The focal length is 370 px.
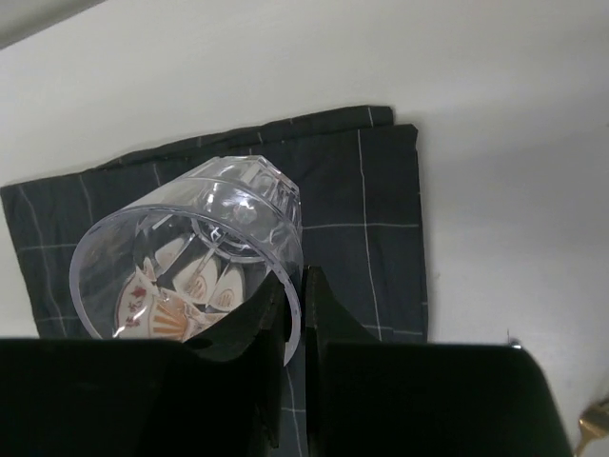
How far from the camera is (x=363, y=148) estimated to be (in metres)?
0.293

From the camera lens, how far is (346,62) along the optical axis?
11.59 inches

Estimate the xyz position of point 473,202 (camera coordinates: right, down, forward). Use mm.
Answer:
(123, -18, 284)

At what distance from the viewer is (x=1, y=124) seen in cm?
41.9

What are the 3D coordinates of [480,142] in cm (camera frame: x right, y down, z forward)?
(12.4, -6.2, 27.6)

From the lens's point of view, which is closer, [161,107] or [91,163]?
[161,107]

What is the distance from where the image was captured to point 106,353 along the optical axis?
0.033m

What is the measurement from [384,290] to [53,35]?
16.25 inches

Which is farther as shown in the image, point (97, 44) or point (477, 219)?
point (97, 44)

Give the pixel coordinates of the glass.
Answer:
[190,248]

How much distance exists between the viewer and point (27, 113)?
15.95 inches

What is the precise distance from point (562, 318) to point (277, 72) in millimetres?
297

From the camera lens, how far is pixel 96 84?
1.215 ft

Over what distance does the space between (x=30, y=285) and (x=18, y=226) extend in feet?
0.238

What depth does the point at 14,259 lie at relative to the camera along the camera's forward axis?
453mm

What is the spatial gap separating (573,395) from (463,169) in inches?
7.68

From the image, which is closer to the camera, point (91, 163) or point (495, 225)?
point (495, 225)

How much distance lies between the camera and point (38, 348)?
3.4 centimetres
